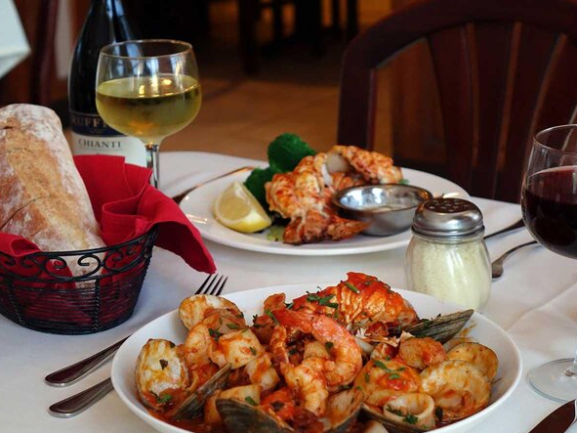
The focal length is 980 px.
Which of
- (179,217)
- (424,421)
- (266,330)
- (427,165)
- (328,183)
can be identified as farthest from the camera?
(427,165)

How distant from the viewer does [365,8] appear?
23.9 ft

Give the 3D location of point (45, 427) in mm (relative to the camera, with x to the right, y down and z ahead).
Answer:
(-206, 179, 830)

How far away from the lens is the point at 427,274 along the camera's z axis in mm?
1004

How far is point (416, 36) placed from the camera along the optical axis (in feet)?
5.62

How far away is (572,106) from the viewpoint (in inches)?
62.7

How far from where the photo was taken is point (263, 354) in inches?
30.6

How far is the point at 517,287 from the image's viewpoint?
3.56 feet

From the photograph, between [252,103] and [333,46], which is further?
[333,46]

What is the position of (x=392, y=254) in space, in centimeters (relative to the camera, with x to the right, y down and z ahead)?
(13, 5, 119)

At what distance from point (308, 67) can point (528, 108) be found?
4.36 m

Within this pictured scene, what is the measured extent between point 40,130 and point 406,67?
2.78m

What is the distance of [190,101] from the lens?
1.32m

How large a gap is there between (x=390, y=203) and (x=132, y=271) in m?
0.40

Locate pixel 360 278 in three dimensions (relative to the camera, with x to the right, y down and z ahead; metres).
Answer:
(0.07, 0.06, 0.91)

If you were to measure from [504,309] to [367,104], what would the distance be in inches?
32.0

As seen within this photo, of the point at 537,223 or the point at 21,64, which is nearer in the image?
the point at 537,223

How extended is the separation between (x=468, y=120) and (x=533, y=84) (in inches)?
5.0

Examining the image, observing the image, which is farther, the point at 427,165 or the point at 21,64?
the point at 21,64

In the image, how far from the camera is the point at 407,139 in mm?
3901

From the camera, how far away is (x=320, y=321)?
80cm

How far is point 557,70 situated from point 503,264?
576 mm

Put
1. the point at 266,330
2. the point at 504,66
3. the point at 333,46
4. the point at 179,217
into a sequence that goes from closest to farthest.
the point at 266,330, the point at 179,217, the point at 504,66, the point at 333,46
